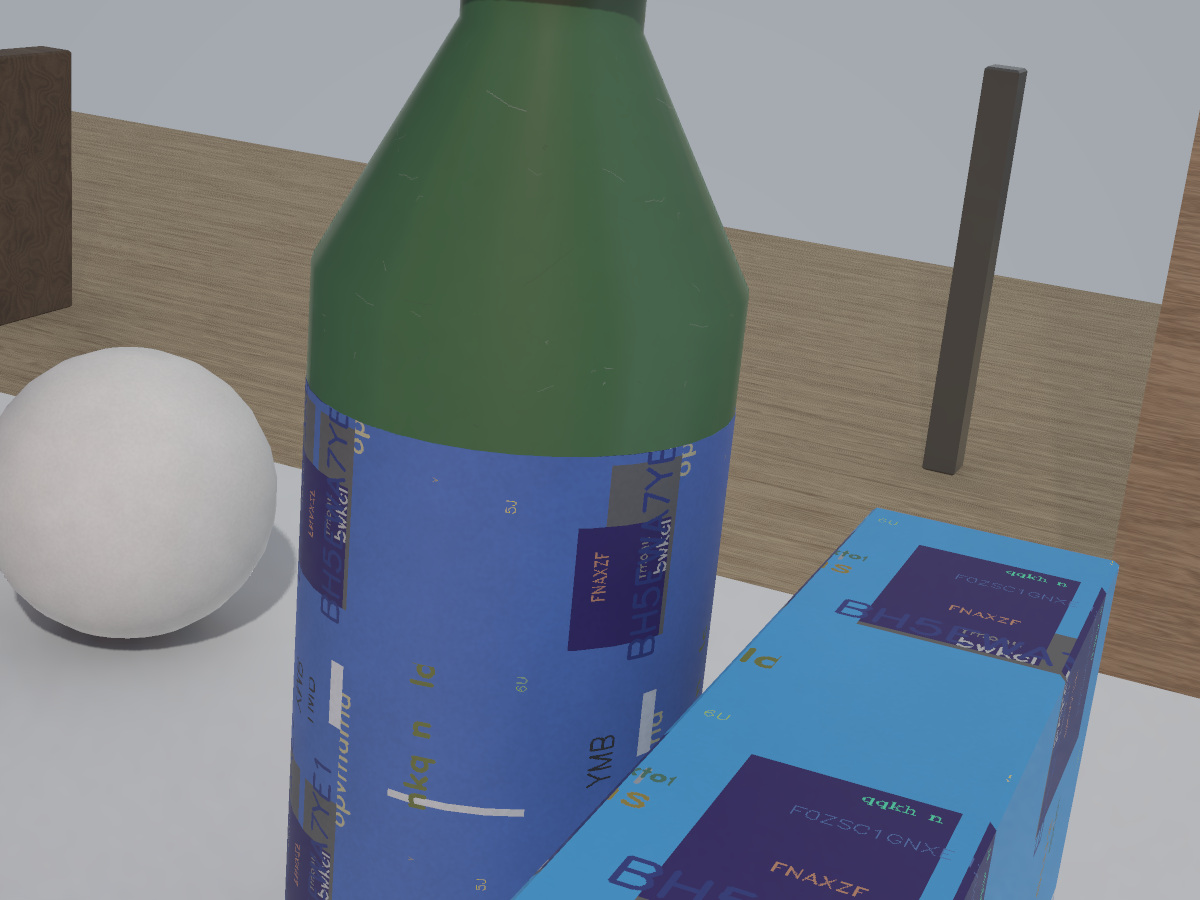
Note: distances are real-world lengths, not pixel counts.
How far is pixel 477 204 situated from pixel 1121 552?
1.970 m

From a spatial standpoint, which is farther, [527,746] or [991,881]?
[527,746]

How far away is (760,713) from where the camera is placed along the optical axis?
207 millimetres

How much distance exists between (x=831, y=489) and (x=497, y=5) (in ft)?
9.139

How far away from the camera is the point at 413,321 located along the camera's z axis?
236 millimetres

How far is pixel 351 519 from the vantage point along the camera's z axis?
0.822 feet

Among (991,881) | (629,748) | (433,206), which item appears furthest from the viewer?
(629,748)

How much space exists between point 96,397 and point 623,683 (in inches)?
7.03

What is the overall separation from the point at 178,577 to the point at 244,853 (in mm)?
77

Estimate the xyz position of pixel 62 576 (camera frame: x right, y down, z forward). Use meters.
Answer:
(-0.116, 0.027, 0.385)

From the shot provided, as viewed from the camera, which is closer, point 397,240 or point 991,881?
point 991,881

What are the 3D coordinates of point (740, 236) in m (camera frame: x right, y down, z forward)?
(0.387, -0.588, 4.937)

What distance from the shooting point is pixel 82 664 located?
40.2 cm

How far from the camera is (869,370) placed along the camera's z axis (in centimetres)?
373.1

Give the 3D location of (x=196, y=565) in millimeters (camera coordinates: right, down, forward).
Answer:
(-88, 25, 391)

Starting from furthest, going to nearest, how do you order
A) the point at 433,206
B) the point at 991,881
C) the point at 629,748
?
1. the point at 629,748
2. the point at 433,206
3. the point at 991,881

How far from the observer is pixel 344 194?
4.993 meters

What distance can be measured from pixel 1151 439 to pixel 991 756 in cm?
193.9

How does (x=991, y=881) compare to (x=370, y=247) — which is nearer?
(x=991, y=881)

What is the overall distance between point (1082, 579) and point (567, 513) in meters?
0.075

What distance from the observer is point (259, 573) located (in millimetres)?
459

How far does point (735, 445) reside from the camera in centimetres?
317.2

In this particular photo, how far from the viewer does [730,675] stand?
0.708ft
